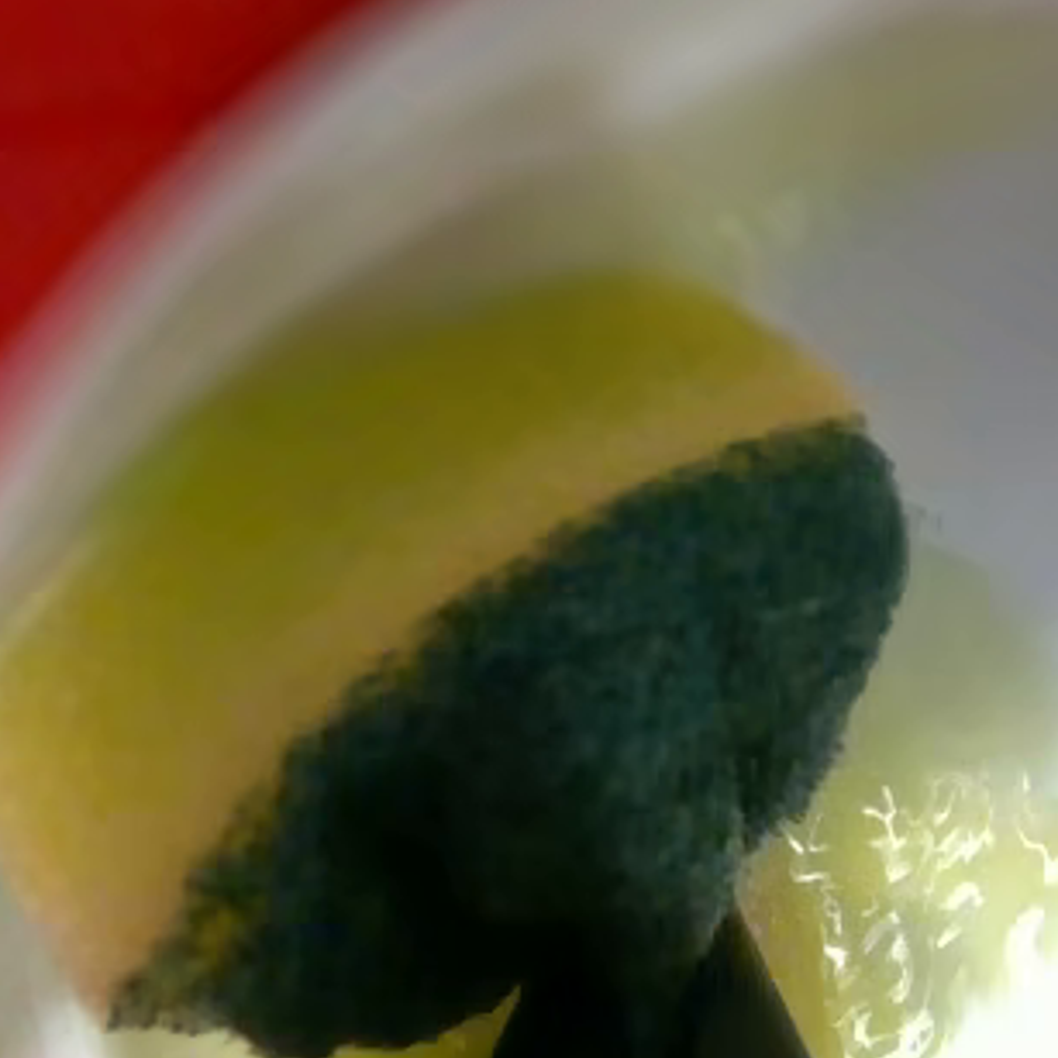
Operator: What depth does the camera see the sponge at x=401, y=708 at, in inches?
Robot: approximately 3.3 in
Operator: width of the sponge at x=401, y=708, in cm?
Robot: approximately 5.8 cm
